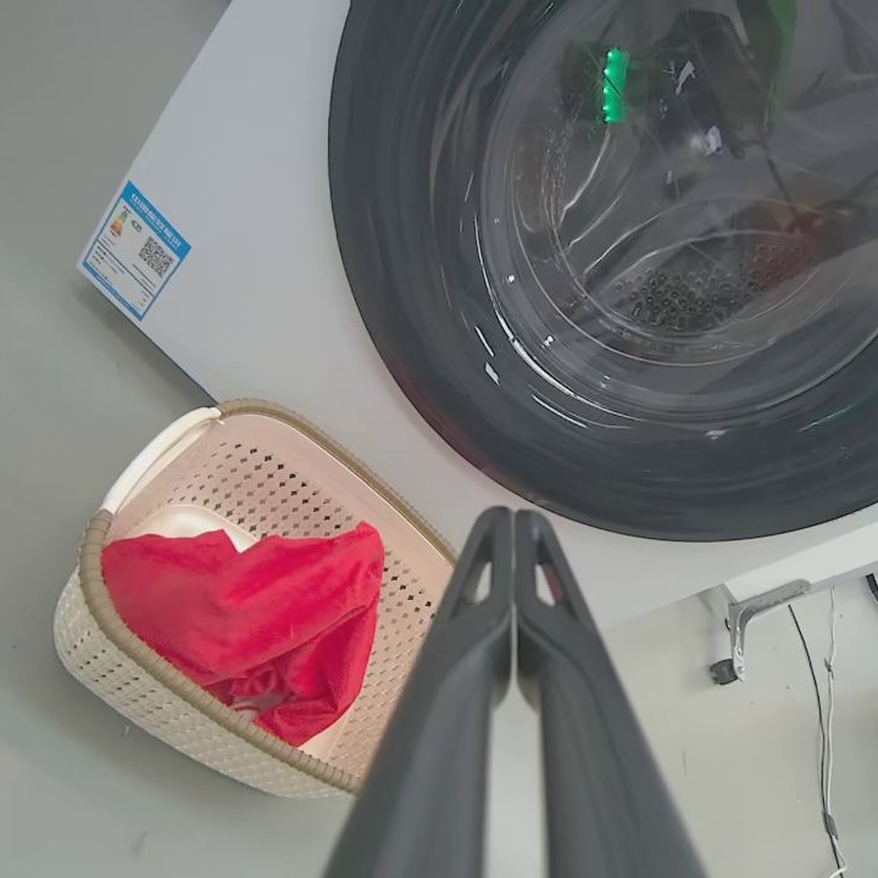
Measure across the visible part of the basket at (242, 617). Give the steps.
Physical size ≈ 22.7 cm
Edge pixels: (177, 749), (331, 441)
Apparent size = √((331 − 177)² + (749 − 441)²) = 344 px
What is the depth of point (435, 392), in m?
0.446
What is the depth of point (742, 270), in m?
0.416
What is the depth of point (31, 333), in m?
0.474
